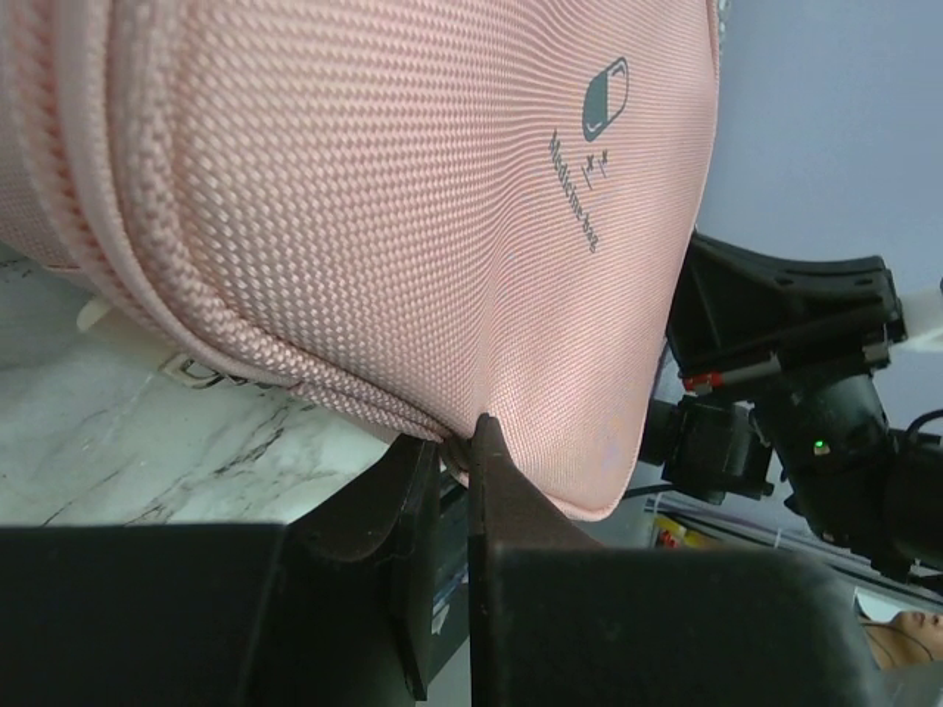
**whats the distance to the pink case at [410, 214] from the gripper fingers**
6.5 centimeters

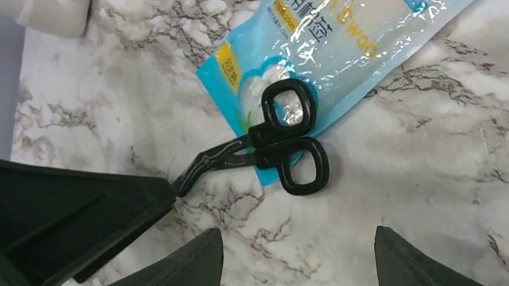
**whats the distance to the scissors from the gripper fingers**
7.9 centimeters

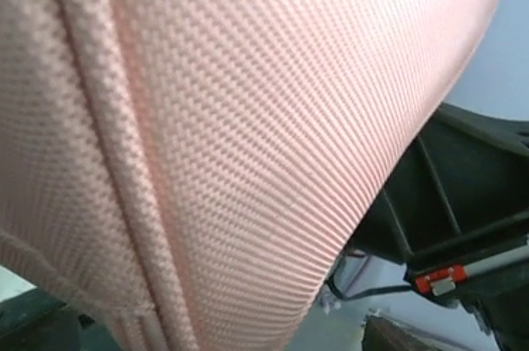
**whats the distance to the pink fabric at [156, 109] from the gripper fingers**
9.3 centimeters

